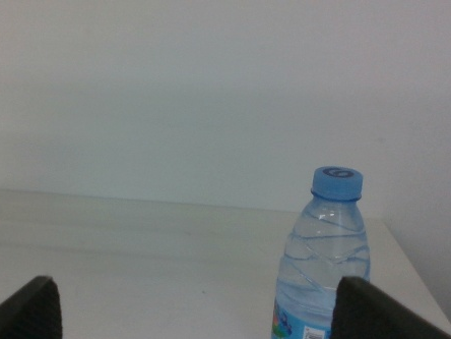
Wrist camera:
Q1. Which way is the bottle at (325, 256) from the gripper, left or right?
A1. Right.

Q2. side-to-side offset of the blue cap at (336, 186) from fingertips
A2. 9.9 cm to the right.

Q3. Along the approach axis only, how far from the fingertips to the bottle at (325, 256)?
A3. About 17.6 cm.

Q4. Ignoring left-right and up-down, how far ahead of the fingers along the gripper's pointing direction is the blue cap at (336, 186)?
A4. About 18.3 cm.

